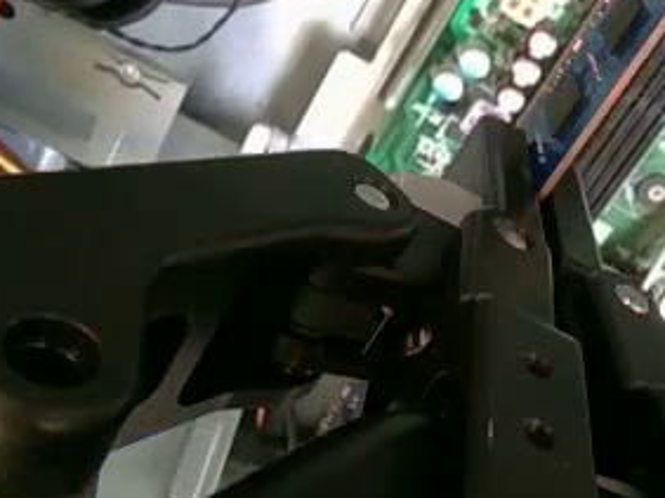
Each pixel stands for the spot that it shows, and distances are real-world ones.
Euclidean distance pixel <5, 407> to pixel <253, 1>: 8.4 inches
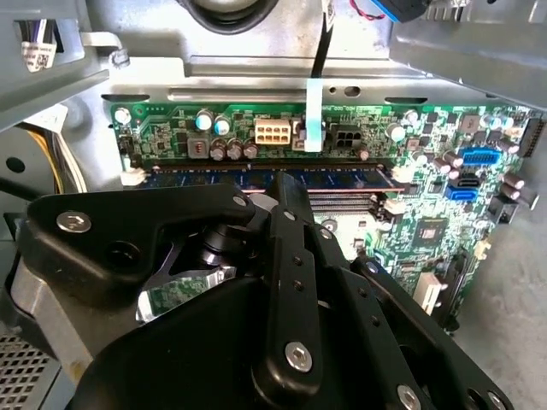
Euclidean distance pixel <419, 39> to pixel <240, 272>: 5.1 inches
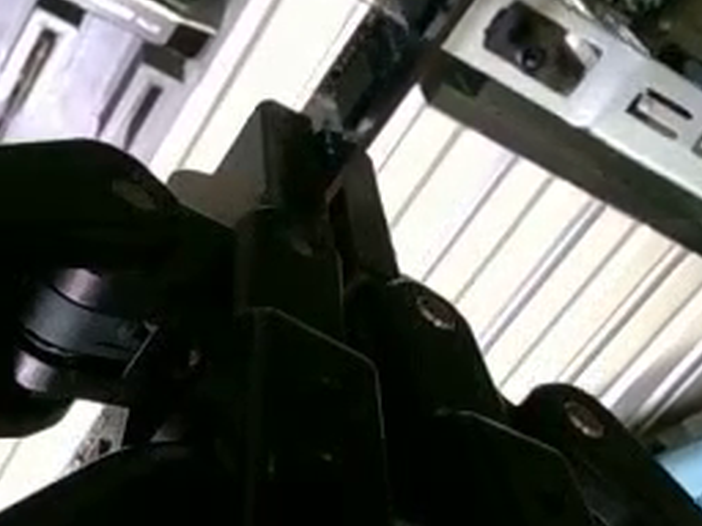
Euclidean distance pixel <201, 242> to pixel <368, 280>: 0.9 inches
